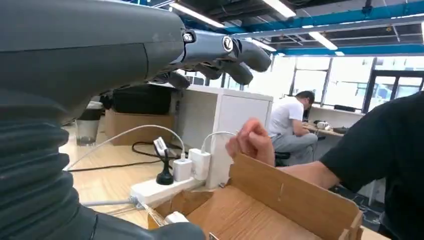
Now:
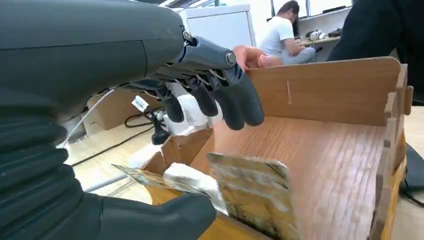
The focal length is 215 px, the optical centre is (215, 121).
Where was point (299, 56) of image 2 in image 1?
[301, 138]
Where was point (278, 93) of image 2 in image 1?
[273, 188]
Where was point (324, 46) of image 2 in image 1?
[327, 136]
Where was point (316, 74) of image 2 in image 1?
[303, 189]
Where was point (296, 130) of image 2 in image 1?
[277, 223]
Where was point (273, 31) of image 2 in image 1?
[285, 108]
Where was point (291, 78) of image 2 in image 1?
[285, 183]
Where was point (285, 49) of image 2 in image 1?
[291, 127]
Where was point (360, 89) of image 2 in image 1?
[330, 214]
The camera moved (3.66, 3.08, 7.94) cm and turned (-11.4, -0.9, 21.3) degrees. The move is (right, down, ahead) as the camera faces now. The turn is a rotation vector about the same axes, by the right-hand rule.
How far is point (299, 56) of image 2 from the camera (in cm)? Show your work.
Match in image 1: (301, 138)
Lens distortion: small
Without the rotation = (301, 138) rotated by (11.4, 0.9, -21.3) degrees = (299, 62)
Parallax in y = 62 - 56 = 6 px, too small to triangulate
Depth by eye ≈ 195.1 cm
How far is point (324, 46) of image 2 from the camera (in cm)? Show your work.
Match in image 1: (327, 136)
Lens distortion: small
Without the rotation = (327, 136) rotated by (11.4, 0.9, -21.3) degrees = (324, 50)
Parallax in y = 50 - 46 = 4 px, too small to triangulate
Depth by eye ≈ 212.1 cm
